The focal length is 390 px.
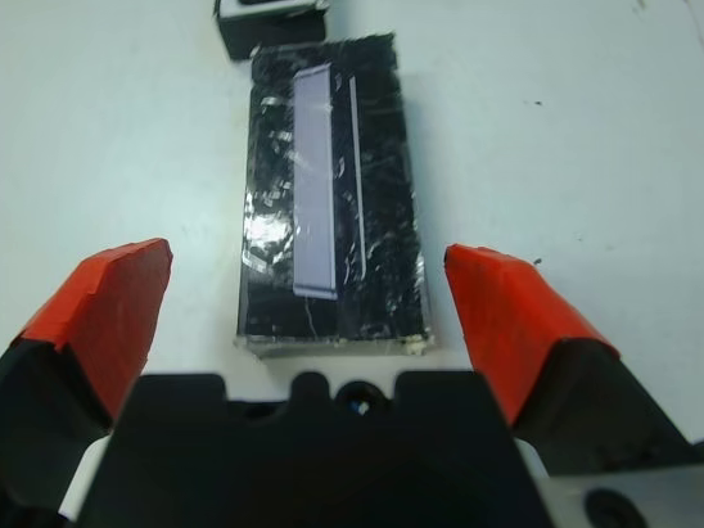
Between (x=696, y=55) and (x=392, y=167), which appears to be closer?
(x=392, y=167)

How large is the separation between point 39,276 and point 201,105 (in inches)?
4.05

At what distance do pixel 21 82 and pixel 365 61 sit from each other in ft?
0.595

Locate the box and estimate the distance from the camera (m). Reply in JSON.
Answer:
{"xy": [269, 3], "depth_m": 0.165}

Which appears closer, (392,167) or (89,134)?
(392,167)

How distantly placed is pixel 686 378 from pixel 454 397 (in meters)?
0.121

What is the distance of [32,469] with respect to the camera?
0.059 m

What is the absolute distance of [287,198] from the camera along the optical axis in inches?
5.09

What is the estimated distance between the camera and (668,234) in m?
0.149

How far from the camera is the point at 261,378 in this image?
132mm

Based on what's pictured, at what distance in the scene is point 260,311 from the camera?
0.117m

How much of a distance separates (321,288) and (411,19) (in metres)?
0.147

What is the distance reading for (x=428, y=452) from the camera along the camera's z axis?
0.159ft

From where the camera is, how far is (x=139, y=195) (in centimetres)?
16.1

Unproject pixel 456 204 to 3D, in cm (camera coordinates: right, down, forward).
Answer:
(4.0, -2.3, 15.6)

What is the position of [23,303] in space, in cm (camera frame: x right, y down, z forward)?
(-13.3, 1.6, 14.3)

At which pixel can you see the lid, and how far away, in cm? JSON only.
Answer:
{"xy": [330, 221], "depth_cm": 12.6}

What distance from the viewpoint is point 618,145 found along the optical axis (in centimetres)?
16.3

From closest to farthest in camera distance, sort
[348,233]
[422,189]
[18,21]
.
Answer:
[348,233]
[422,189]
[18,21]
